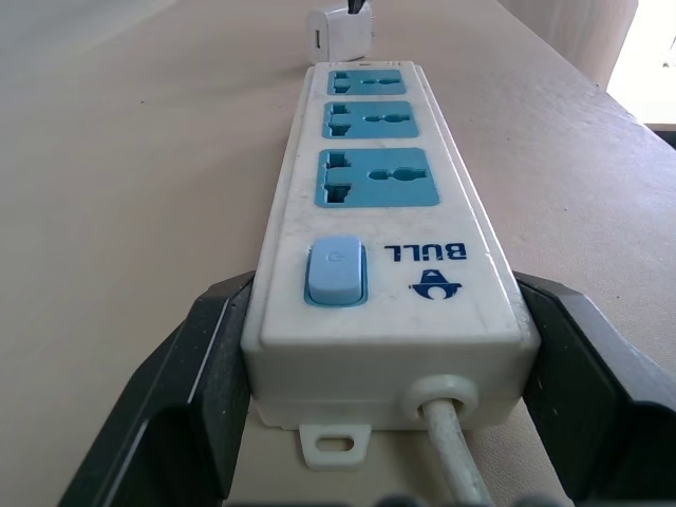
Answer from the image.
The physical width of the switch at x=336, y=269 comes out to 1 cm.
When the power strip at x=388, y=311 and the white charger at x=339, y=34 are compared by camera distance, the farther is the white charger.
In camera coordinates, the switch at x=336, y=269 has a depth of 9 cm.
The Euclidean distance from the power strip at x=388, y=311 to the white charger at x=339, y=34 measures 24 cm.
